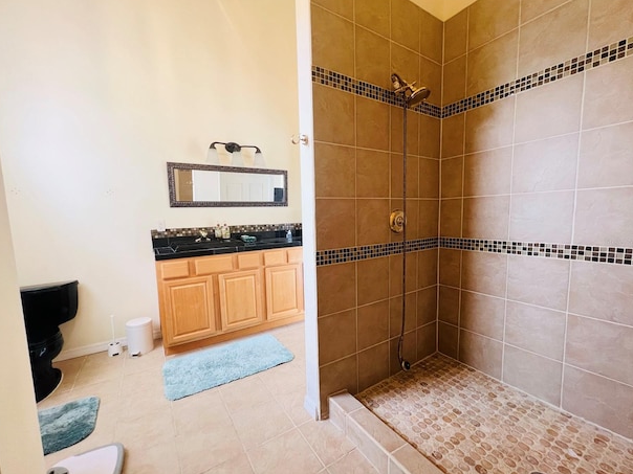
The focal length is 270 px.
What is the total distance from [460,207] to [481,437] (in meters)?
1.29

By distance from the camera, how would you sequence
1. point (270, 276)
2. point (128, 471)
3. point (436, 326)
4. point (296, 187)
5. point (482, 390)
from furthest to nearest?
point (296, 187), point (270, 276), point (436, 326), point (482, 390), point (128, 471)

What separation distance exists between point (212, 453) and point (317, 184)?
1446mm

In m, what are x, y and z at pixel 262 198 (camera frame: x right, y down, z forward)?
(-0.62, -0.44, 3.06)

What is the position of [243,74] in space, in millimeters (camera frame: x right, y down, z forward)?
(-763, -1684, 2830)

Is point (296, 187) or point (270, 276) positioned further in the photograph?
point (296, 187)

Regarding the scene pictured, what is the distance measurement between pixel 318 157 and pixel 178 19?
231cm

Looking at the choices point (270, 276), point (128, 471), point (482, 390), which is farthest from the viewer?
point (270, 276)

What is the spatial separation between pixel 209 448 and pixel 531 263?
77.9 inches

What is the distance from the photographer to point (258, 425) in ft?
4.91

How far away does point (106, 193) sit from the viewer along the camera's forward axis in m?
2.28

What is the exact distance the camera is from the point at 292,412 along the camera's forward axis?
1.59 m

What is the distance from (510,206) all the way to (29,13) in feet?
11.8

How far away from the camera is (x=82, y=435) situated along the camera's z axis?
1.41 m

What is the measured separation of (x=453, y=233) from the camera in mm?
1906

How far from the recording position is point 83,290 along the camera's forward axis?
225cm

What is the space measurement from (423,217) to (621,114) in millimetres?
972

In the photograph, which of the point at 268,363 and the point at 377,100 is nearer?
the point at 377,100

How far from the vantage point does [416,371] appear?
1.83 metres

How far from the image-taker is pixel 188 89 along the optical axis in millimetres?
2573

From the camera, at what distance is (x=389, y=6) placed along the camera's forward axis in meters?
1.60

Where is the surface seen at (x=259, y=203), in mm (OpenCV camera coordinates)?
(-649, -375, 3042)

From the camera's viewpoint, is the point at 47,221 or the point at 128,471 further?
the point at 47,221
